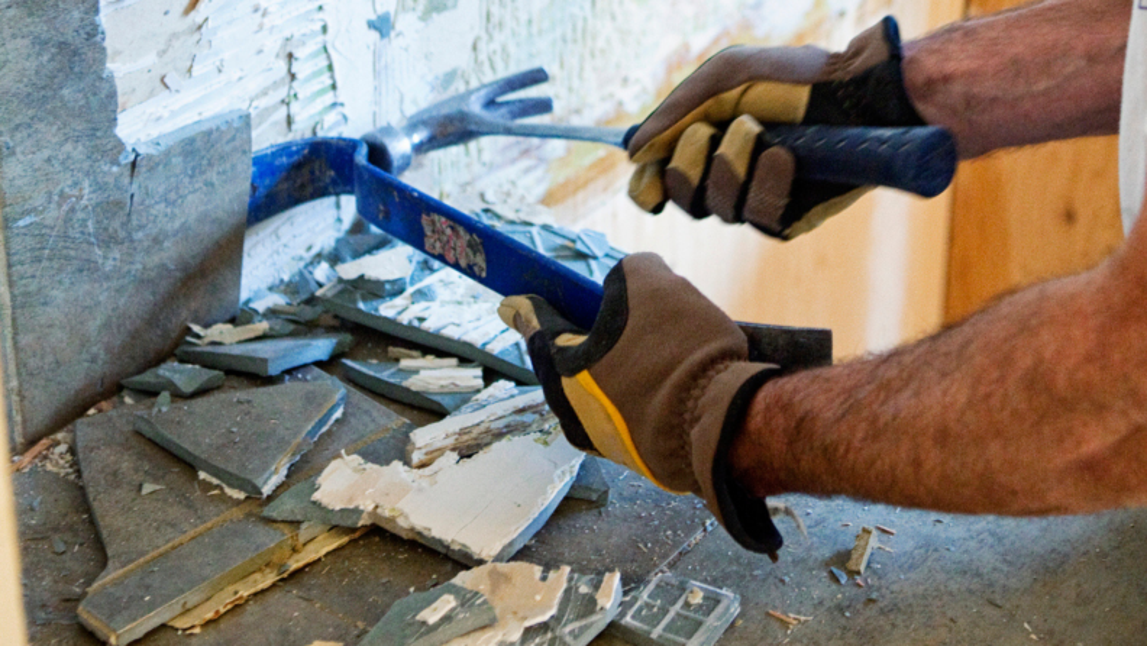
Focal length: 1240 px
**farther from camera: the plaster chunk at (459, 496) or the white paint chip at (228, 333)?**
The white paint chip.

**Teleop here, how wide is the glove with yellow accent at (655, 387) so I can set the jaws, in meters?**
Approx. 0.101 meters.

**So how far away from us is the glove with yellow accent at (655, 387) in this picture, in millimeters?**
Approx. 627 millimeters.

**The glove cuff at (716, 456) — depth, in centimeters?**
Approx. 58.6 centimeters.

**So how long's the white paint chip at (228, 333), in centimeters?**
Approx. 5.8 centimeters.

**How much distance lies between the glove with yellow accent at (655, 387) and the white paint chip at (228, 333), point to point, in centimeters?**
Approx. 37.5 centimeters.

